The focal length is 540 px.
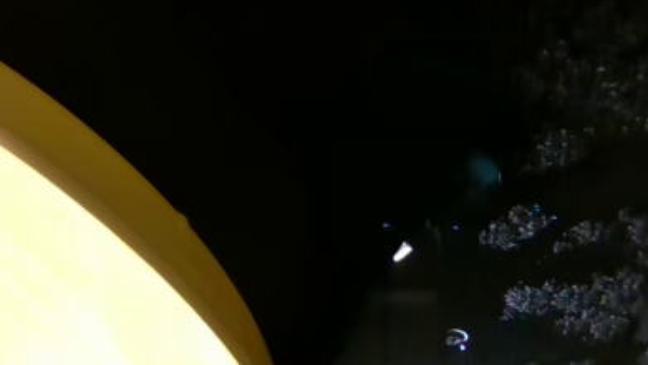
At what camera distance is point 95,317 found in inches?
3.80

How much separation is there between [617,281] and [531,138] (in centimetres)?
3.0

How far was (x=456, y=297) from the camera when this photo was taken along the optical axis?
0.090m

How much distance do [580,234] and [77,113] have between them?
0.246 ft

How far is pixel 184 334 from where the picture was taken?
95 millimetres

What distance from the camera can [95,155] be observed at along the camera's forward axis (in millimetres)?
73

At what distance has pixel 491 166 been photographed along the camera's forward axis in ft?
0.252

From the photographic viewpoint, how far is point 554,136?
0.242ft

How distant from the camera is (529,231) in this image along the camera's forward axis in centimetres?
8.2

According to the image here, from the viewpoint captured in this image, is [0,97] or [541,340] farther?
[541,340]

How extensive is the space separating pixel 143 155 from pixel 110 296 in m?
0.030

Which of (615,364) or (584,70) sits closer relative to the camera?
(584,70)

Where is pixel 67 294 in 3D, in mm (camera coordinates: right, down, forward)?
(-47, 21, 94)

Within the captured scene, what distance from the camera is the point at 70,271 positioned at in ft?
0.296

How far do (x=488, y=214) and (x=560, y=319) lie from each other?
26 millimetres

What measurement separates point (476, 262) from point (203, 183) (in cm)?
4.4

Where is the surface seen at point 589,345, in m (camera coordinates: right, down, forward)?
(0.045, 0.028, 0.095)

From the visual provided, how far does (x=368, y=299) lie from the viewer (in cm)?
9.2

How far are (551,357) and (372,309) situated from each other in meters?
0.033

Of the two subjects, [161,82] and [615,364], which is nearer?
[161,82]

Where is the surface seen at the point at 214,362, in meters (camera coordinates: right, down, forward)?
(-0.021, 0.034, 0.097)
